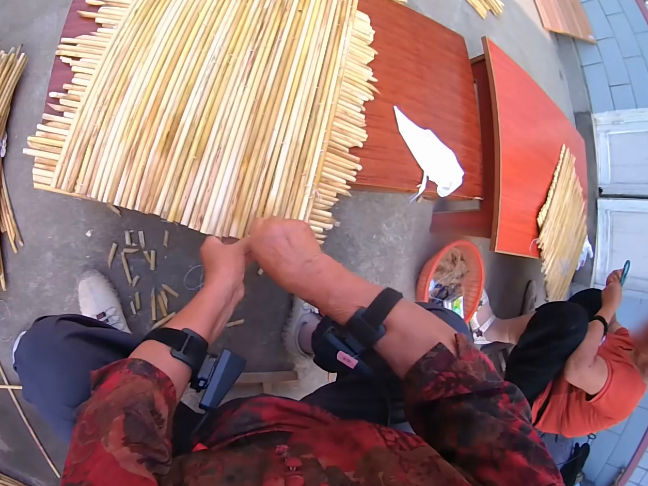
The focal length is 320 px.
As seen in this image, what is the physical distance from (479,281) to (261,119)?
82.1cm

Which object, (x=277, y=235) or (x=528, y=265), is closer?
(x=277, y=235)

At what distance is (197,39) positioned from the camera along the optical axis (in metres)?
0.379

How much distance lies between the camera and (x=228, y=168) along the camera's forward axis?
0.423m

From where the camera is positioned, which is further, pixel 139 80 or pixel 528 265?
pixel 528 265

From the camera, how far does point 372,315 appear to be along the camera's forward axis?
0.308 meters

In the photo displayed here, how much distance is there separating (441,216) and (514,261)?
54.5cm

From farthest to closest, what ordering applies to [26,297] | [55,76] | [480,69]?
[480,69] → [26,297] → [55,76]

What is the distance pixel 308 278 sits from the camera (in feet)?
1.145

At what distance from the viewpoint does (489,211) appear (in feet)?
2.355

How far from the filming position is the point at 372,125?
1.809ft

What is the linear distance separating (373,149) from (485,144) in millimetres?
365

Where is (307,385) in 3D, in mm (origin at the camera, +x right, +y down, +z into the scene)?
(-31, 371, 773)

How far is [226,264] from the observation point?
0.377 m

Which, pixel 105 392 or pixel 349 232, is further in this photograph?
pixel 349 232

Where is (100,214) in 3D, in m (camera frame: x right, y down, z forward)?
(-0.439, -0.056, 0.516)

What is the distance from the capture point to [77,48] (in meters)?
0.296

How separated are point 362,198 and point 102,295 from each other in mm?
638

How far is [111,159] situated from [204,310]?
244 millimetres

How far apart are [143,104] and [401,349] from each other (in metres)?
0.441

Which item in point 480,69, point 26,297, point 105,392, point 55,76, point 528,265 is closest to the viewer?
point 105,392

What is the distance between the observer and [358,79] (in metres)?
0.514

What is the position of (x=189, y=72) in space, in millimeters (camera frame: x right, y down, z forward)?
(-184, -248, 381)
